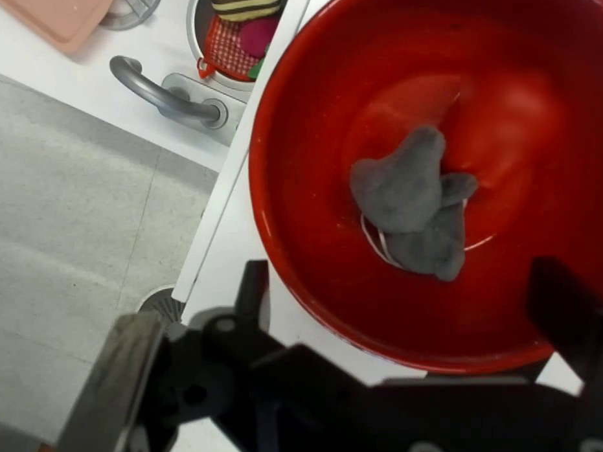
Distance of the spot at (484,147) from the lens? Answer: 203 millimeters
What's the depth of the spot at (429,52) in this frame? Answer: 202 millimeters
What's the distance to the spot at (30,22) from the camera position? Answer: 622 millimeters
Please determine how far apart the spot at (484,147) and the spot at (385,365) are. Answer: 129 millimeters
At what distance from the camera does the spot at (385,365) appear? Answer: 261 millimeters
